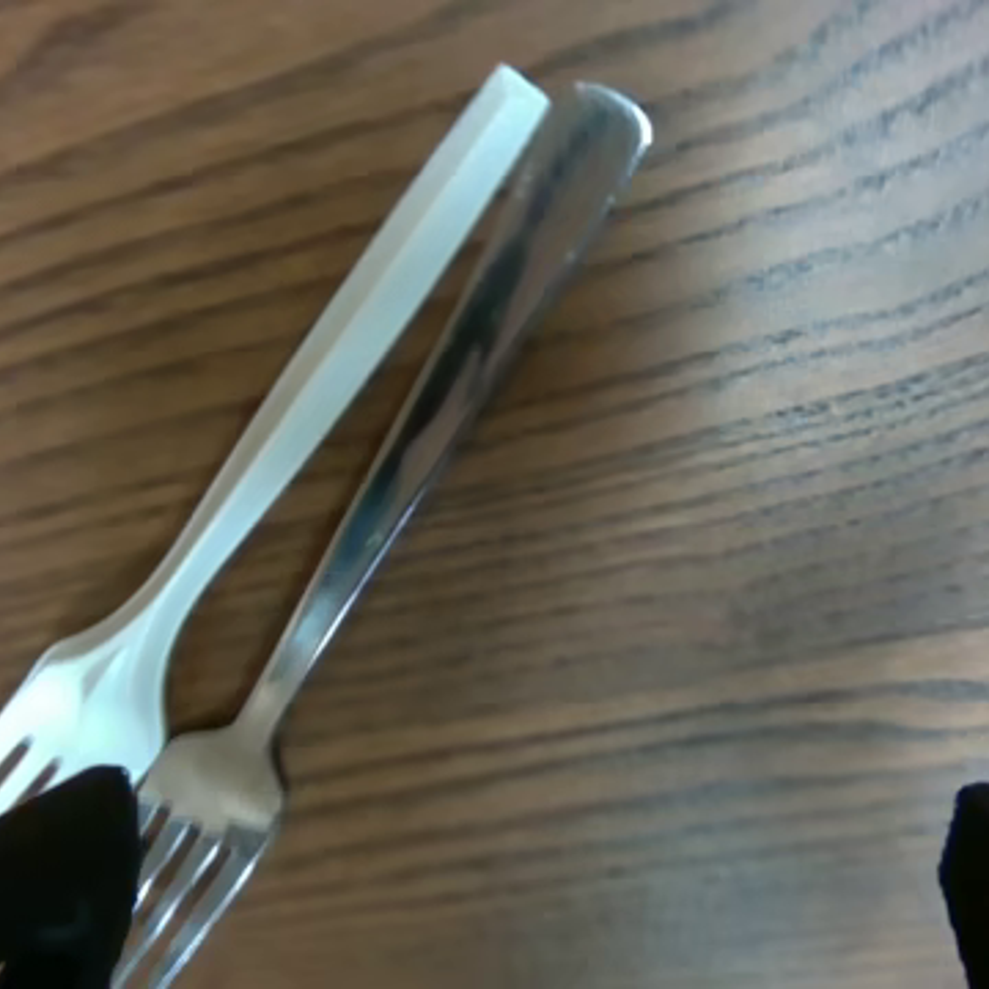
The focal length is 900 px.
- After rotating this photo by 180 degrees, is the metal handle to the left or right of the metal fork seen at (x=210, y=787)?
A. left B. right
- A
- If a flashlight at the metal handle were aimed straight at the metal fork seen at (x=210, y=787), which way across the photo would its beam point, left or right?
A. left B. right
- A
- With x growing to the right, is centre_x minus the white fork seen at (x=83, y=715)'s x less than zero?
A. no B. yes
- A
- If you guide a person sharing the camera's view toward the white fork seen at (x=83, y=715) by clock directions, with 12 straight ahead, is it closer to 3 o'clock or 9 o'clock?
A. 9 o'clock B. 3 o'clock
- A
